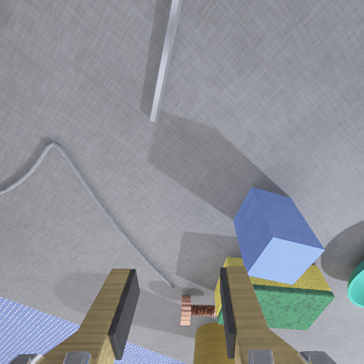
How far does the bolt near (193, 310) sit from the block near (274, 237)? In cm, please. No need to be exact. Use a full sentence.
A straight line from the block near (274, 237) to the bolt near (193, 310) would be 16 centimetres long.
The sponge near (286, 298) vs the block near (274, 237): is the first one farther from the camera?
Yes
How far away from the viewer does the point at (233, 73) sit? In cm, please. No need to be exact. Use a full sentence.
The point at (233, 73) is at a depth of 13 centimetres.
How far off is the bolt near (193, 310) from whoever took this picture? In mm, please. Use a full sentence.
Measured from the camera, the bolt near (193, 310) is 241 millimetres away.
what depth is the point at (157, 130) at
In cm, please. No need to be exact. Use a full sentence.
Along the camera's viewing axis, the point at (157, 130) is 15 centimetres out.
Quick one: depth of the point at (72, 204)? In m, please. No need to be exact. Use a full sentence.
Relative to the camera, the point at (72, 204) sits at a depth of 0.19 metres.
